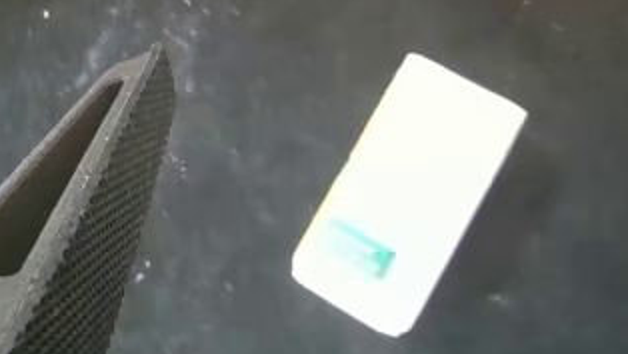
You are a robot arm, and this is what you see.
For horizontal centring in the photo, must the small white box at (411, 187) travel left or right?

Left.

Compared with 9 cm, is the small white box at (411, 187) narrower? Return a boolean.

True

